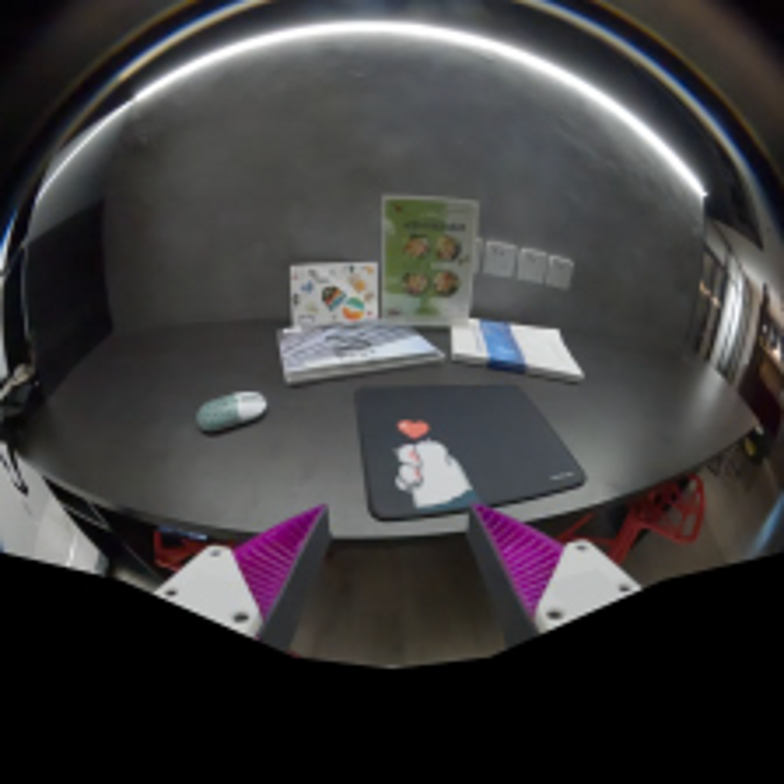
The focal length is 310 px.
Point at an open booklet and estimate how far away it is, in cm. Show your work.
Pixel: (355, 348)
Opposite edges: (281, 358), (430, 343)
Size in the image = √((430 - 281)² + (358 - 343)²) = 150 px
Physical size ≈ 30.5 cm
Depth = focal length × physical size / size in the image = 310 × 30.5 / 150 = 63.0 cm
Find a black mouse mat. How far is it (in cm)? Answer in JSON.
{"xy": [467, 449], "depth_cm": 38.8}
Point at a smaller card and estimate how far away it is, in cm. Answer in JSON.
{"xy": [330, 292], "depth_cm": 69.2}
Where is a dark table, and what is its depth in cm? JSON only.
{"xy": [141, 393], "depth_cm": 42.8}
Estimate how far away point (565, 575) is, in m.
0.073
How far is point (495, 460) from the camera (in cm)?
37.3
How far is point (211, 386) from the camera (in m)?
0.468
